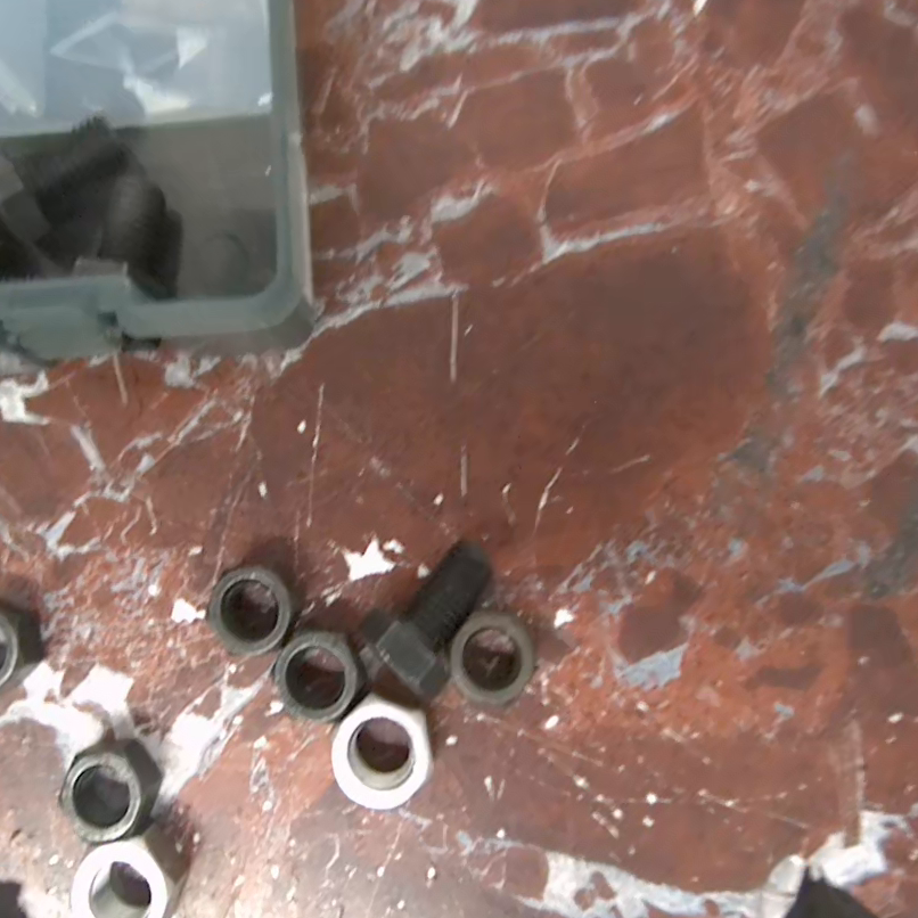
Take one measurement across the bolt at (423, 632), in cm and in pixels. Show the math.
Actual size ~ 3.5 cm
Endpoints: (385, 671), (490, 567)
Size in the image = sqrt((490 - 385)**2 + (671 - 567)**2) = 148 px
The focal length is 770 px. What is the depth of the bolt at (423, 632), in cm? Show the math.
Depth = focal length * actual size / size in the image = 770 * 3.5 / 148 = 18.2 cm
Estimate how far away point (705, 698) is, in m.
0.194
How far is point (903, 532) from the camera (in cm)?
19.4
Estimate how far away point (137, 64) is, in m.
0.183
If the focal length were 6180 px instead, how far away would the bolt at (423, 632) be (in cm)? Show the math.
Depth = focal length * actual size / size in the image = 6180 * 3.5 / 148 = 146.1 cm
